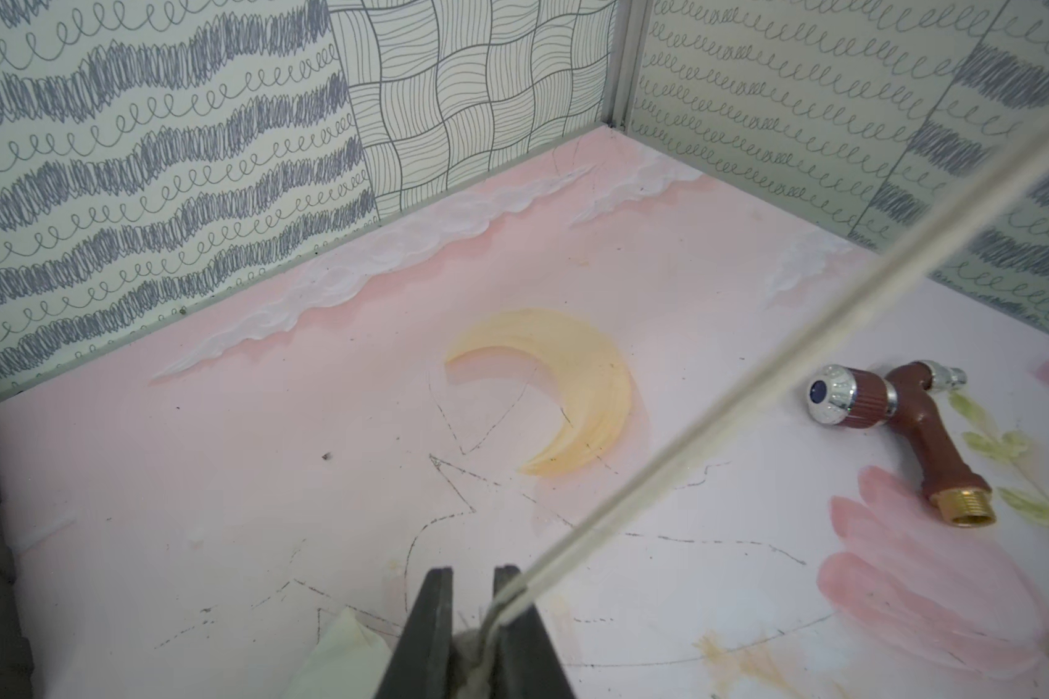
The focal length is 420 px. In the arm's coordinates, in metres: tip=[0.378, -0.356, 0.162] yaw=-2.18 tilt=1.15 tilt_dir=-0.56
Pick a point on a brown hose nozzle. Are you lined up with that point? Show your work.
Brown hose nozzle: pixel (852, 398)
Spot straight below the gripper: (507, 661)
Error right in the picture ~ 0.232 m
Error up in the picture ~ 0.128 m
Picture right, in the arm's axes = (cos(yaw), sin(yaw)) = (cos(-2.18), sin(-2.18)) = (-0.572, -0.820)
Picture up, in the arm's axes = (-sin(yaw), cos(yaw)) = (0.820, -0.572)
Move = error right * picture right + error up * picture up = 0.232 * (-0.572, -0.820) + 0.128 * (0.820, -0.572) = (-0.028, -0.263) m
Target = tip + move = (0.378, -0.356) + (-0.028, -0.263) = (0.350, -0.619) m
Distance to move = sqrt((-0.028)**2 + (-0.263)**2) = 0.264 m
Lined up (within 0.02 m)? 0.264 >= 0.02, so no
